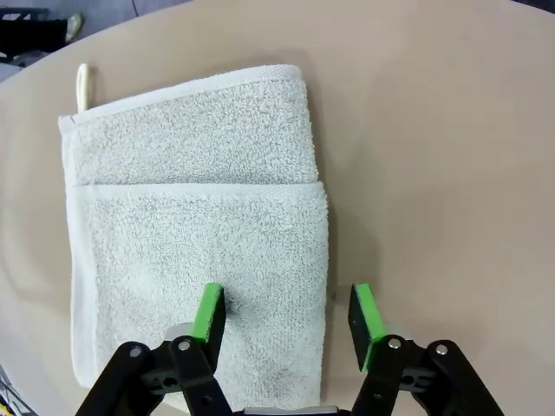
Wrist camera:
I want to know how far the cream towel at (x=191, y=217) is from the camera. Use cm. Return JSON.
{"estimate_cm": 15.7}
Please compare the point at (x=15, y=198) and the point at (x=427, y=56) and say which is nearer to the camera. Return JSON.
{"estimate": "point at (x=427, y=56)"}
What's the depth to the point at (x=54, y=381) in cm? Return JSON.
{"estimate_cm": 32.2}
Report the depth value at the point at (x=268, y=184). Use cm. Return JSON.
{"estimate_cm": 14.2}
